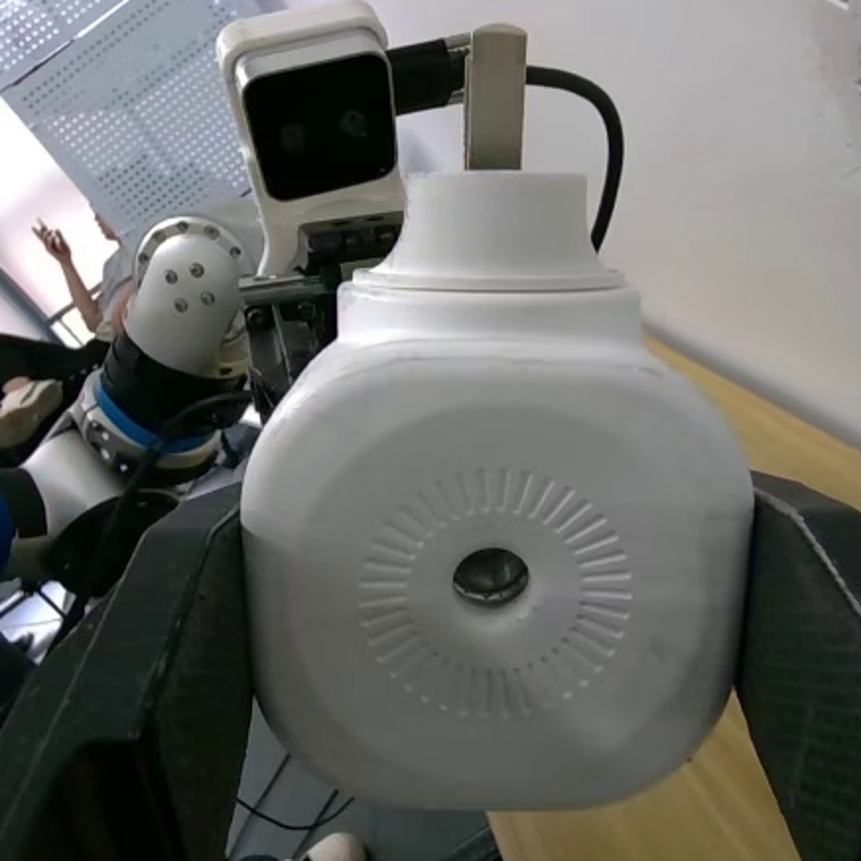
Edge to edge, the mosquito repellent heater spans 5.5 cm.
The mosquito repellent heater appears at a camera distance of 8.6 cm.
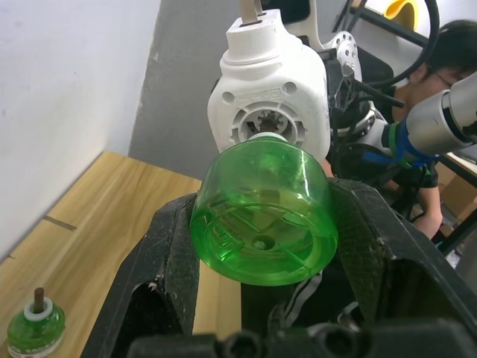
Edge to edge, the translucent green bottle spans 4.4 cm.
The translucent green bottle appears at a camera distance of 8.6 cm.
